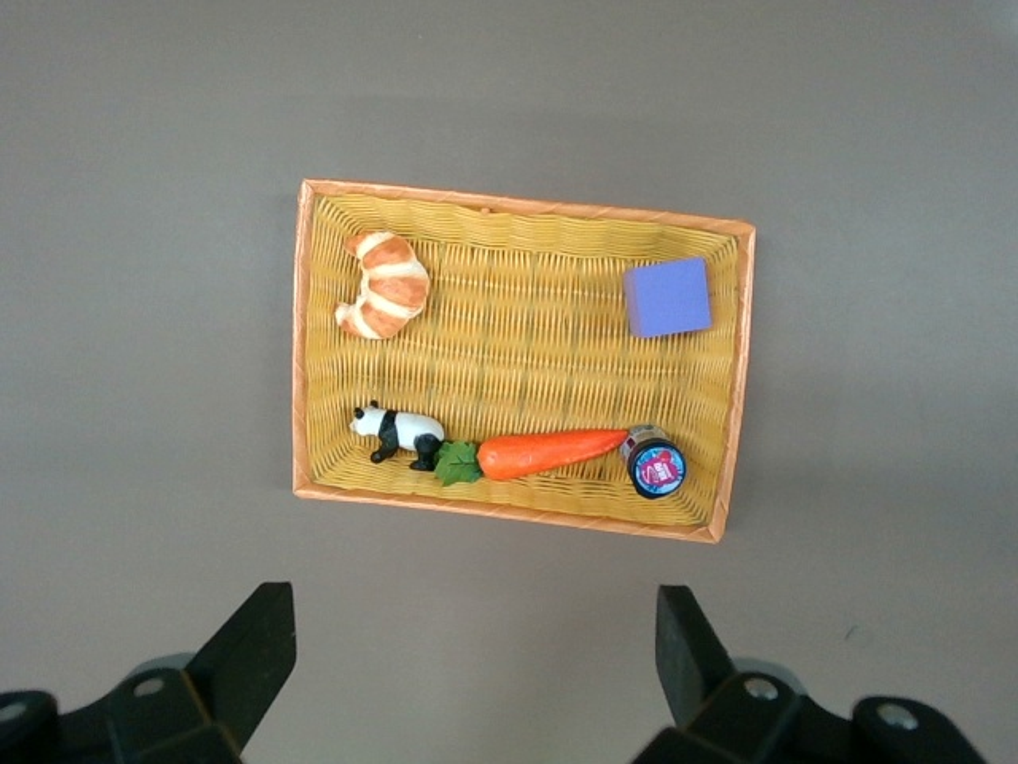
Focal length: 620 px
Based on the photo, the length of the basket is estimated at 15.7 in.
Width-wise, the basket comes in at 11.0 in.
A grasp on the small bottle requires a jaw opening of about 1.7 in.
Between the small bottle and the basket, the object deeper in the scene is the basket.
